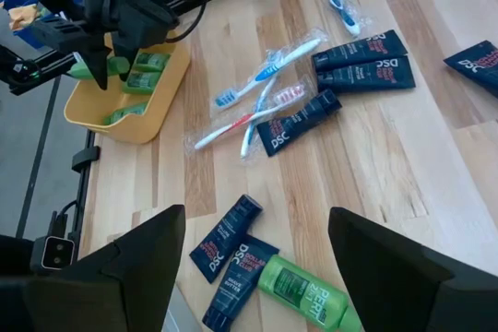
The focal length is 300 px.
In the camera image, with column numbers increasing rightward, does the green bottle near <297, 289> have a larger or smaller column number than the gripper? Larger.
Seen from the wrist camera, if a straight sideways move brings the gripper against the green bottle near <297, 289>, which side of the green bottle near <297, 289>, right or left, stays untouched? Right.
